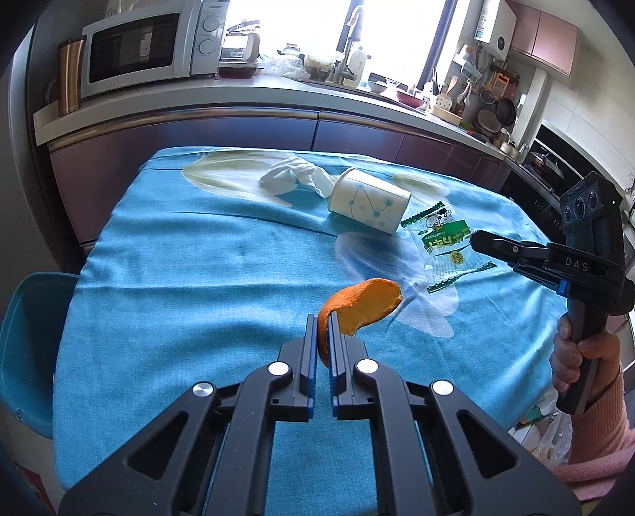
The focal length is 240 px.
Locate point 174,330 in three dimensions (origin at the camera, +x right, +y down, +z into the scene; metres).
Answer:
(-0.098, 0.049, 0.139)

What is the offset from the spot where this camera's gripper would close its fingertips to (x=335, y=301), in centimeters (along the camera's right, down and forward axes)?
(0.9, -1.0, 0.2)

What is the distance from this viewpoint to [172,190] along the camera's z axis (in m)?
0.24

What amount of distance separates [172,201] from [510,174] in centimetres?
172.8

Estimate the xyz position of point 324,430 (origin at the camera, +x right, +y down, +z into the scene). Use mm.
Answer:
(3, 104, 121)

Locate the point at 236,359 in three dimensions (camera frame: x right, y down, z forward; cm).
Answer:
(-5.3, 6.5, 14.0)

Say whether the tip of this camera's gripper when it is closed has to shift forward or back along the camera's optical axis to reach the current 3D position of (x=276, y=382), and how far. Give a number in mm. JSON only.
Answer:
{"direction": "back", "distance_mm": 58}

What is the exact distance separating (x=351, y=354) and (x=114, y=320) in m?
0.17

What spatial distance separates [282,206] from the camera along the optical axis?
264mm

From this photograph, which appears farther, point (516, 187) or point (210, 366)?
point (516, 187)

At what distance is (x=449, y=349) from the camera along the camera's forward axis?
18.3 centimetres

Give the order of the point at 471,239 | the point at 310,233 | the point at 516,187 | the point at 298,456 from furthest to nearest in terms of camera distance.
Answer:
the point at 516,187
the point at 310,233
the point at 471,239
the point at 298,456

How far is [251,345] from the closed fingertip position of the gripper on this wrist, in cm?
5.5

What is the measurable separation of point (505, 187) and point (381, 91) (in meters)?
0.98

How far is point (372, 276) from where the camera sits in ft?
0.73

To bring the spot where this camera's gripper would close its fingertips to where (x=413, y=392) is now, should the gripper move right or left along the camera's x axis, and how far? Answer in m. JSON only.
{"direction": "right", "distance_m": 0.034}

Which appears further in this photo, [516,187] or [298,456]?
[516,187]

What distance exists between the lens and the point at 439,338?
0.19m

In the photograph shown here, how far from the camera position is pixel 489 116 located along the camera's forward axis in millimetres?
1397

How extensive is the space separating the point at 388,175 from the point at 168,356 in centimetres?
38.6

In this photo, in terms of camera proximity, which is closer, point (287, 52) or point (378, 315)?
point (378, 315)

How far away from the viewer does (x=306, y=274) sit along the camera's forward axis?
0.679 ft

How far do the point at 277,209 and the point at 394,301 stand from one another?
15.7 cm

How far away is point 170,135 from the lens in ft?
1.39

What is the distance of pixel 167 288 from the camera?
0.16 meters

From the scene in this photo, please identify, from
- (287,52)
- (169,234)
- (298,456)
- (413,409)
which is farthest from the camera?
(287,52)

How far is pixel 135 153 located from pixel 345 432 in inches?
24.53
